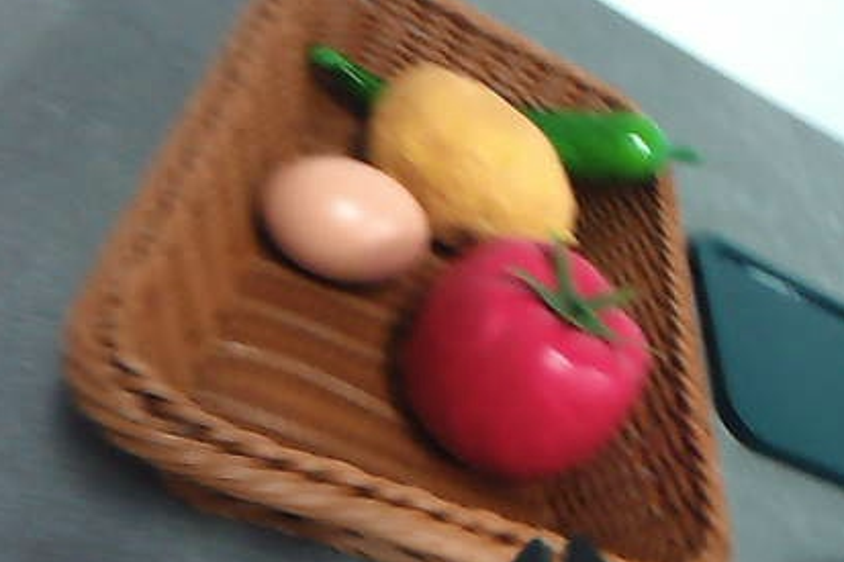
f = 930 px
(1) What's the distance from my viewpoint to the orange round fruit at pixel column 471, row 160 (inches)? Tell me briefly.
Solution: 13.9in, roughly.
(2) Could you check which is nearer to the camera, the pale egg at pixel column 344, row 215 or the green pepper at pixel column 603, row 142? Answer in a sentence.
Solution: The pale egg is nearer.
(3) In the real world, how wide is the pale egg at pixel column 344, row 215 (inches)? Tell me briefly.
Solution: 2.3in or so.
(4) Looking at this photo, what's the depth of the brown wicker basket at pixel column 176, row 301 (inches)? Answer in a sentence.
Solution: That's 10.4in.
